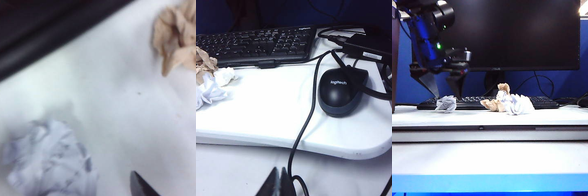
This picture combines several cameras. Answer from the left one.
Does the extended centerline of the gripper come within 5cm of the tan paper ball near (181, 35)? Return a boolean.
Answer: false
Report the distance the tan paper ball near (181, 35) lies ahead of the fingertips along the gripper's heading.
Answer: 0.066m
